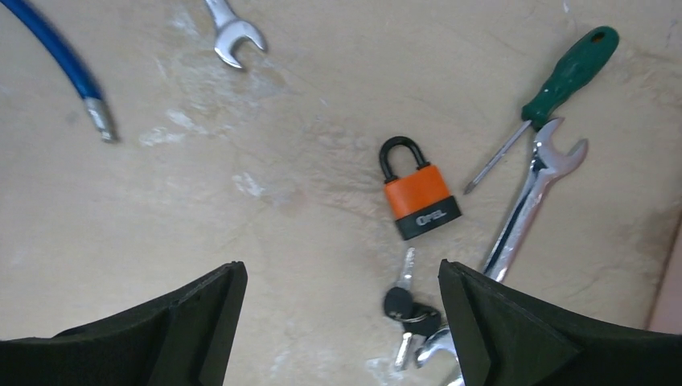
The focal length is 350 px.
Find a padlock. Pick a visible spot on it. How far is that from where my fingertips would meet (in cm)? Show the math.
Where the fingertips would meet: pixel (342, 259), depth ≈ 14.8 cm
Padlock: pixel (425, 207), depth ≈ 24.5 cm
Forward = object depth − fingertip depth = 24.5 − 14.8 = 9.7 cm
Right of the fingertips ≈ 5.6 cm
Down from the fingertips ≈ -2.0 cm
Straight-line distance = √(forward² + right² + down²) = √(9.7² + 5.6² + (-2.0)²) = 11.4 cm
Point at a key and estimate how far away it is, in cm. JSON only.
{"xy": [422, 325], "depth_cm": 25.6}
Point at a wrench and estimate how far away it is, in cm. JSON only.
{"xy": [235, 30], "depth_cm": 25.7}
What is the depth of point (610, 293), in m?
0.273
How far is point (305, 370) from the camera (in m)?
0.262
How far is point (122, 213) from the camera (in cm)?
25.7
